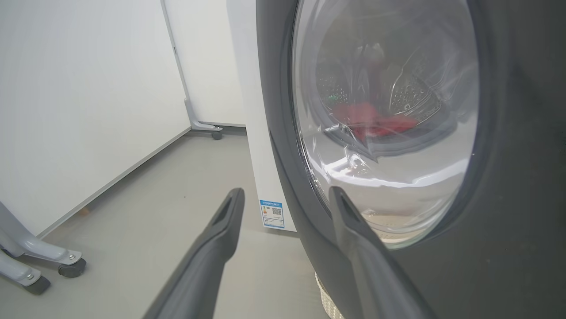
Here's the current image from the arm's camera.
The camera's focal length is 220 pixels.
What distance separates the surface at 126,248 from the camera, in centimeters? 51.0cm
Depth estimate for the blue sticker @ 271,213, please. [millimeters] 580mm
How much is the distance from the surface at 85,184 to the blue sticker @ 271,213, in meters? 0.574m
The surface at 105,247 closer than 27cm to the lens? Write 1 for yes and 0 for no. 0
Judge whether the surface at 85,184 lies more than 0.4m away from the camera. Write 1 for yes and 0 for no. 1
